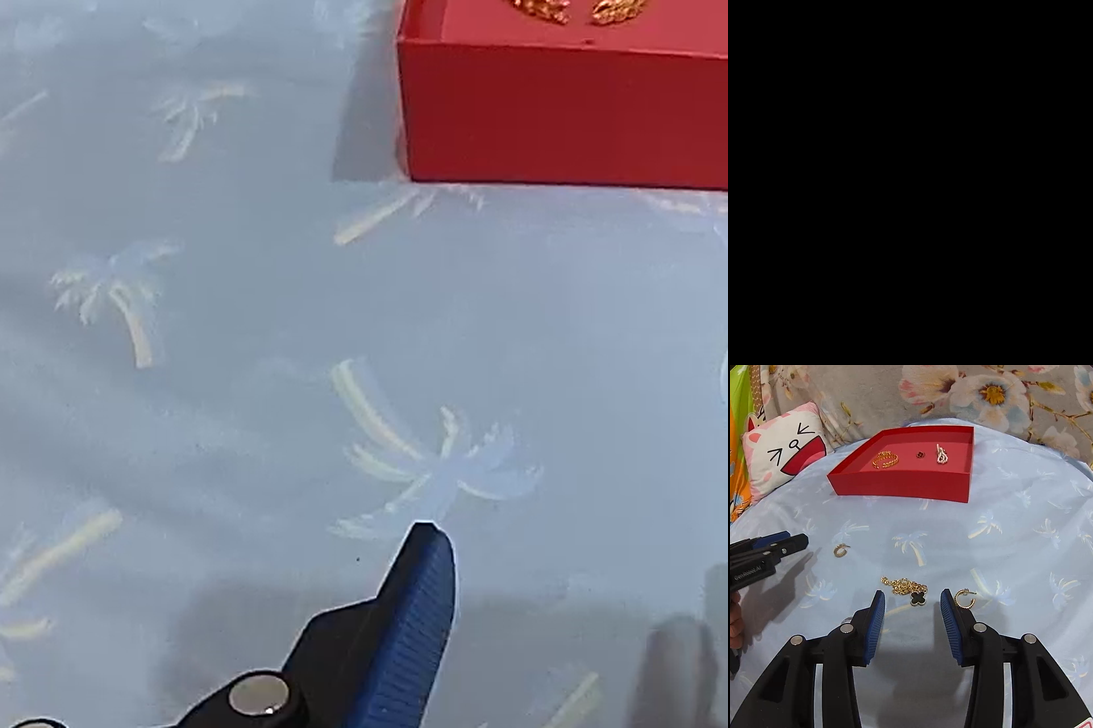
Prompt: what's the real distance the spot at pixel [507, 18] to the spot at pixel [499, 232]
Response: About 12.0 cm, straight-line.

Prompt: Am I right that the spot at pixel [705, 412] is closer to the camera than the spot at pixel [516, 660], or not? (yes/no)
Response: no

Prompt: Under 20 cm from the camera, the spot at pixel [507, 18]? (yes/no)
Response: no

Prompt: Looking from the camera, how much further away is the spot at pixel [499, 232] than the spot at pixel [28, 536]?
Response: My estimate is 5.0 cm.

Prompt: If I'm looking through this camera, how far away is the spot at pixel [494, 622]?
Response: Roughly 14.0 cm.

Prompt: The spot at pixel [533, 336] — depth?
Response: It's roughly 18.7 cm from the lens.

